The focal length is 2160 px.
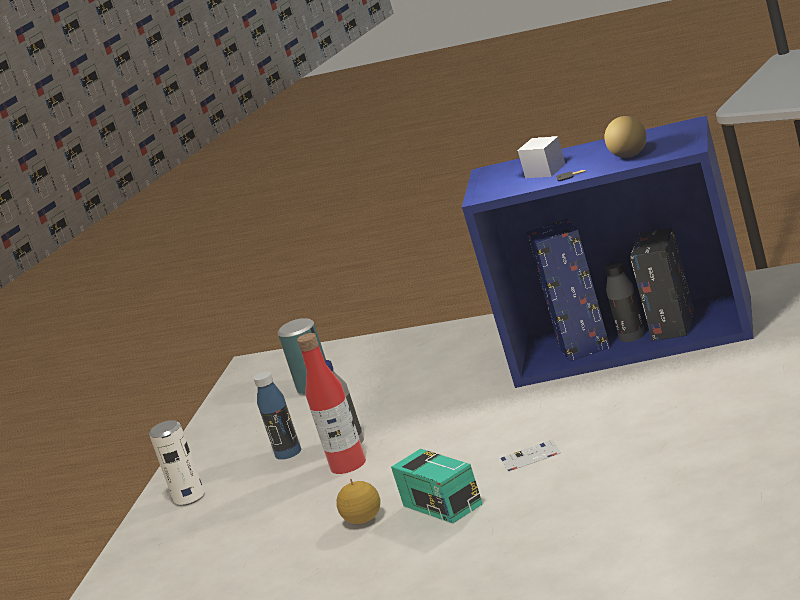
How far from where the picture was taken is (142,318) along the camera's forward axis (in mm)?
6288

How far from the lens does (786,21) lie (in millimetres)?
7163

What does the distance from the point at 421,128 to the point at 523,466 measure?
13.211 ft

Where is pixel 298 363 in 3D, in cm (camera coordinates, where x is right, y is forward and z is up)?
(-17.7, 375.0, -11.0)

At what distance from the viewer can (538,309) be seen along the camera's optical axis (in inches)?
145.10

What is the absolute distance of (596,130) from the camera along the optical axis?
668.4 centimetres

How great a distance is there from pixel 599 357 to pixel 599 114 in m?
3.366

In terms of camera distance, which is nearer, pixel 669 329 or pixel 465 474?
pixel 465 474

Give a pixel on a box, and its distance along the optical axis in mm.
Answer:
(662, 284), 3491 mm

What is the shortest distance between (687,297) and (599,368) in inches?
7.61

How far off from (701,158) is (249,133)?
178.63 inches

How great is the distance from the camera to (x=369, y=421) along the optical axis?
11.816ft

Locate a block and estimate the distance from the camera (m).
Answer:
(541, 157), 3.448 m

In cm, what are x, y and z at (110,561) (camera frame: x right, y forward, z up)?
(-45.6, 339.3, -41.2)

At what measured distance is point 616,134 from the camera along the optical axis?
3.397m

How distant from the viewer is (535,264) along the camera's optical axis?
3.653 metres

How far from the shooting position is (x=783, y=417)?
319.3 cm

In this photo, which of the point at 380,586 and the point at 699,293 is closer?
the point at 380,586

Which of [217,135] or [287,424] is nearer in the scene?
[287,424]
